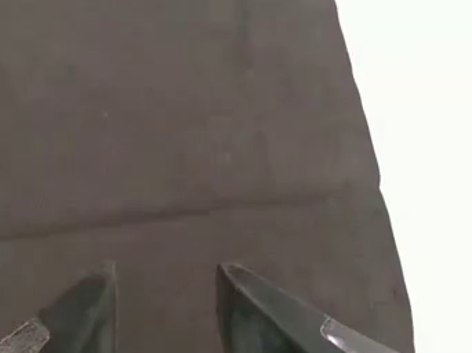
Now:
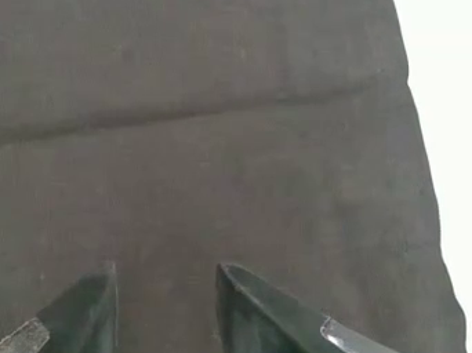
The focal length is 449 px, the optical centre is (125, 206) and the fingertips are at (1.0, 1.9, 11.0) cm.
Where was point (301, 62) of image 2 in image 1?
[282, 168]
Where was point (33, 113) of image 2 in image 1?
[32, 213]
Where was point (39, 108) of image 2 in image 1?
[37, 208]
